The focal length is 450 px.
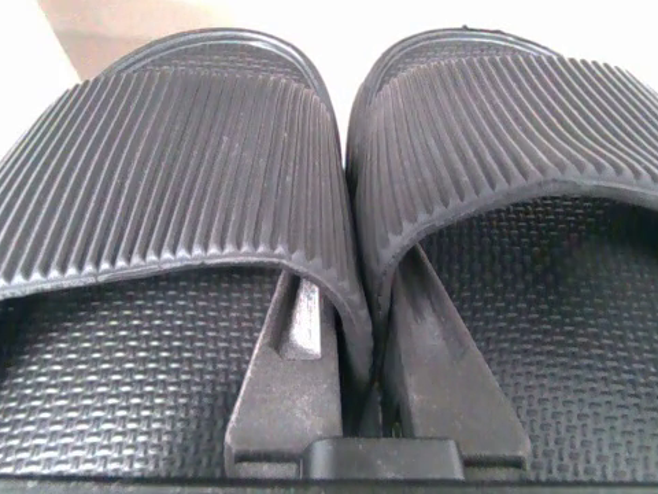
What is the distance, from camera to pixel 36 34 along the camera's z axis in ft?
0.691

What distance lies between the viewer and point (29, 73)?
0.759 feet

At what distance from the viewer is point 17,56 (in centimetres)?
22.3

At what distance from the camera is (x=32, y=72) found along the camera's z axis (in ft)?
0.756

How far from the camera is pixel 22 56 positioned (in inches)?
8.76
